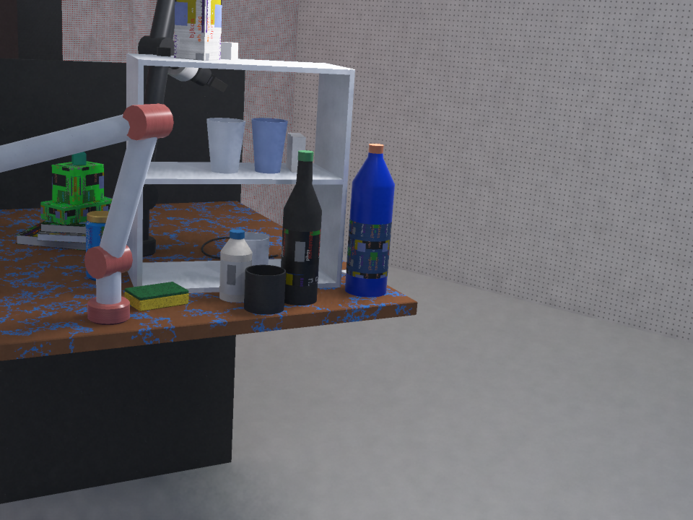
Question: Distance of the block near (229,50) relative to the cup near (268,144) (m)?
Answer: 0.21 metres

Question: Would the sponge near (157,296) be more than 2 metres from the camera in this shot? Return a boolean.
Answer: False

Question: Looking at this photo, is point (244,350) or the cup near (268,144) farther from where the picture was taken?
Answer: Point (244,350)

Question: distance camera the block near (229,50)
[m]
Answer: 1.86 metres

